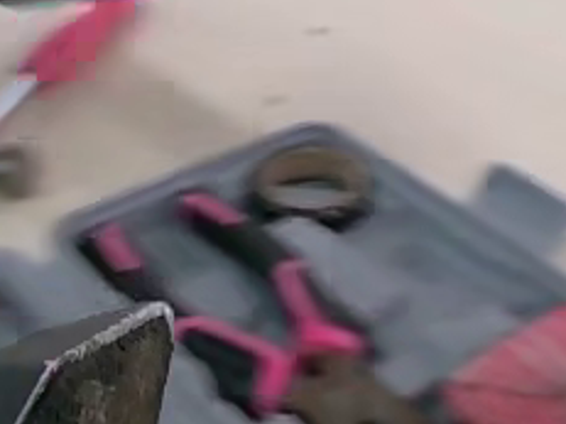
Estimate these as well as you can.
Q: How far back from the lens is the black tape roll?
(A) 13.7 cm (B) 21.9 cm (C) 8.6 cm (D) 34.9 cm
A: (D) 34.9 cm
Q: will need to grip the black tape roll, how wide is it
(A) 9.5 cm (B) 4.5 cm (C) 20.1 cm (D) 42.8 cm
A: (B) 4.5 cm
